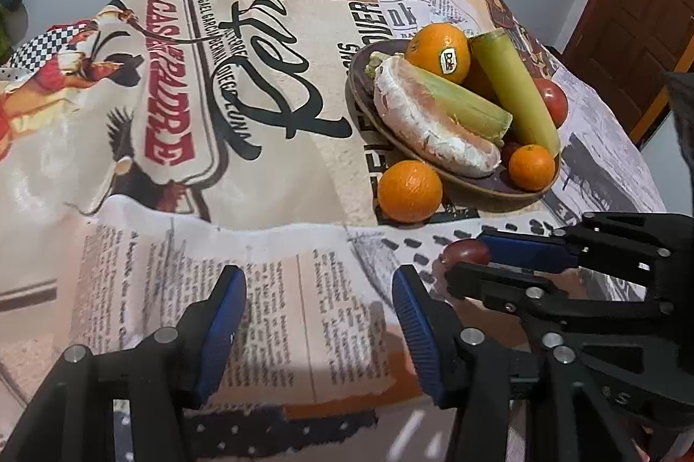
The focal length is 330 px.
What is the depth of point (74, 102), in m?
0.176
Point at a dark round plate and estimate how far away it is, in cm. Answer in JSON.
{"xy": [496, 185], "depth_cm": 19.8}
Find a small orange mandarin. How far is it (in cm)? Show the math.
Position in the image: (410, 190)
Opposite edges: (410, 160), (410, 223)
Size in pixels = 223 − 160 = 63 px
Actual size ≈ 3.5 cm
Depth = focal length × actual size ÷ size in pixels = 330 × 3.5 ÷ 63 = 18.3 cm
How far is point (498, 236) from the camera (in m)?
0.153
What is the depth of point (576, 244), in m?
0.129
